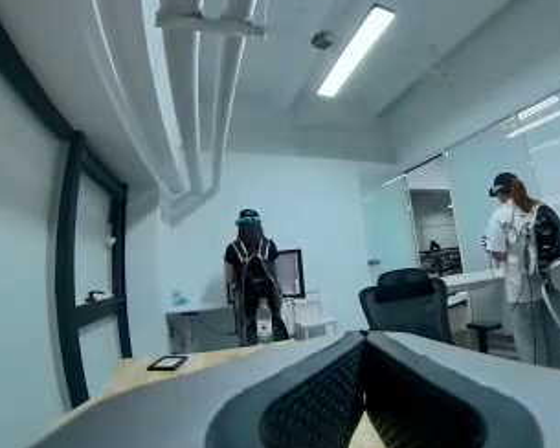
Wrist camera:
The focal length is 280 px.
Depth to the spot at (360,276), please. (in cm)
It's roughly 380.6 cm from the lens.
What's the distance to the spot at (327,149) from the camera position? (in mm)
4057 mm from the camera.
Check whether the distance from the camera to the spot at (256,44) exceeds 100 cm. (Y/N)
Y
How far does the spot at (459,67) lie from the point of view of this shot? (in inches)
Depth: 106.7 in.
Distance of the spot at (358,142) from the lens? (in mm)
The depth is 4214 mm.
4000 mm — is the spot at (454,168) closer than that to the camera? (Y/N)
Y
